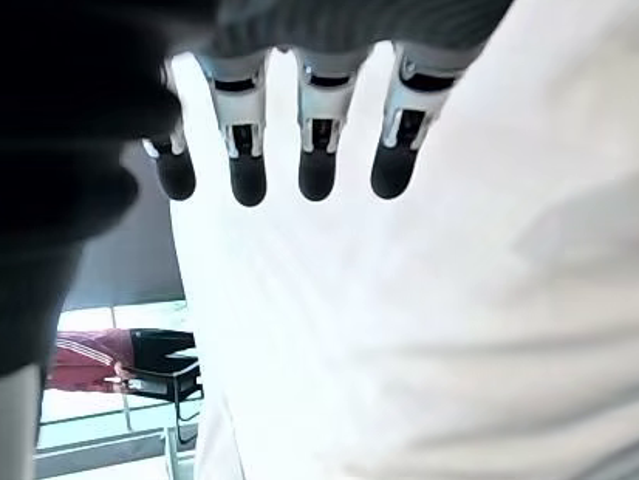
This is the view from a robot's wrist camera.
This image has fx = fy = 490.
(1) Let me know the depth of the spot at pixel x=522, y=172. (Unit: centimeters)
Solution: roughly 20.6 centimeters
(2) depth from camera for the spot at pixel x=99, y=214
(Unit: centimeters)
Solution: roughly 6.4 centimeters
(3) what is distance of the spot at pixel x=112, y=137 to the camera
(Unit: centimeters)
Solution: roughly 6.1 centimeters
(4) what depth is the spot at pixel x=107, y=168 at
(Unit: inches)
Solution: roughly 2.5 inches
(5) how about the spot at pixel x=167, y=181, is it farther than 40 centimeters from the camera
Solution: no
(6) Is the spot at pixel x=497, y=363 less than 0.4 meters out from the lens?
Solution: yes
